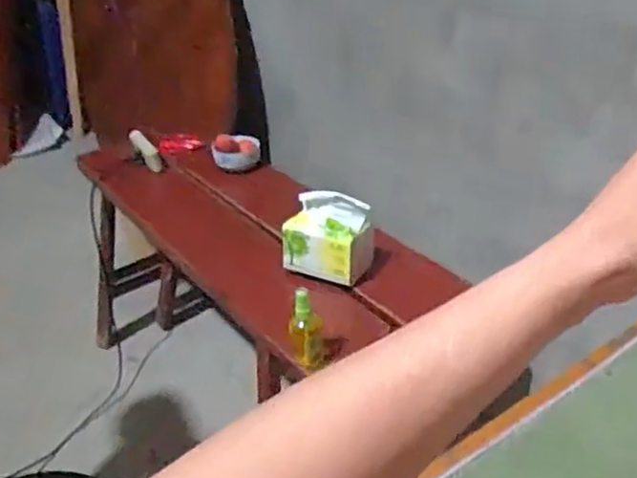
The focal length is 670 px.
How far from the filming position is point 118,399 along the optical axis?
5.465ft

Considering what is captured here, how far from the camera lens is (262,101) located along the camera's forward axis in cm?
186.5

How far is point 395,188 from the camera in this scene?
124.4 centimetres

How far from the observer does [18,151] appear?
2719 mm

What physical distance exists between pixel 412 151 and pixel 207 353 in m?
0.962

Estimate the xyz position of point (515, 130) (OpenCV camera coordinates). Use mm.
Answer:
(320, -176, 1066)

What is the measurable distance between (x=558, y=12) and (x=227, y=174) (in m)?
0.813

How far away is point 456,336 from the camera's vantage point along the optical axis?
26.8 cm

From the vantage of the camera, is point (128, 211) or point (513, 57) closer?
point (513, 57)

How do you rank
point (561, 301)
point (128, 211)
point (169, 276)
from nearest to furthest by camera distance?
1. point (561, 301)
2. point (128, 211)
3. point (169, 276)

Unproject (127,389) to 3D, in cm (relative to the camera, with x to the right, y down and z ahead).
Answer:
(-46.6, 37.2, 168.3)

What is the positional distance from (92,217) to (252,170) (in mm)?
362

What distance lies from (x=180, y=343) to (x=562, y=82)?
1.219 meters

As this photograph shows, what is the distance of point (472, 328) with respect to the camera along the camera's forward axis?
0.880ft

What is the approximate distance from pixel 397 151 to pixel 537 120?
28.1 cm

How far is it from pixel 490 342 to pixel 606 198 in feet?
0.264

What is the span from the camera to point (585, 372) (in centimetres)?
61.4

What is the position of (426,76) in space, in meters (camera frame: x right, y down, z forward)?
(0.194, -0.289, 1.186)

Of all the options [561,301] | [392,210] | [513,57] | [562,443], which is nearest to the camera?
[561,301]

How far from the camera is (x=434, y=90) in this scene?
1.178 metres

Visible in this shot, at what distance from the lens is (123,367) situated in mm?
1660

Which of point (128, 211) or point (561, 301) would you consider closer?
point (561, 301)

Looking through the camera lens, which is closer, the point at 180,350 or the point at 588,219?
the point at 588,219
